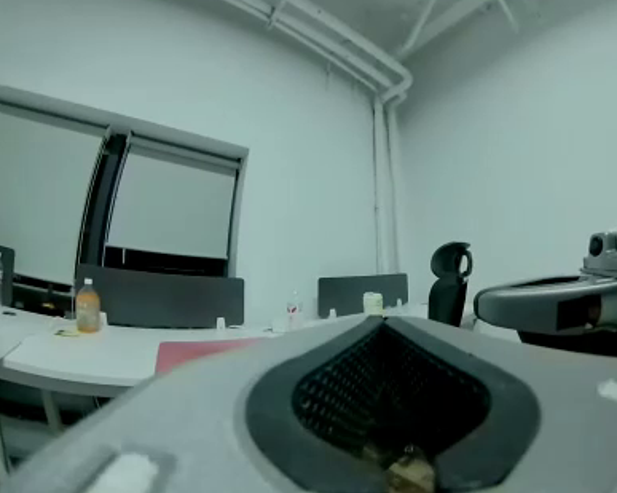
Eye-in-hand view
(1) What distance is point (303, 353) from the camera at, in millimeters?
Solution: About 86 mm.
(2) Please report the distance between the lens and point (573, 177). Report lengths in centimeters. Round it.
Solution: About 86 cm.
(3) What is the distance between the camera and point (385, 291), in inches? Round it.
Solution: About 67 in.
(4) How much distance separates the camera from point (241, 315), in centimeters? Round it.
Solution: About 129 cm.
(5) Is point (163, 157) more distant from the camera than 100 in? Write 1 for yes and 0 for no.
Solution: 0
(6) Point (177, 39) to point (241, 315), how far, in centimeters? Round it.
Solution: About 174 cm.
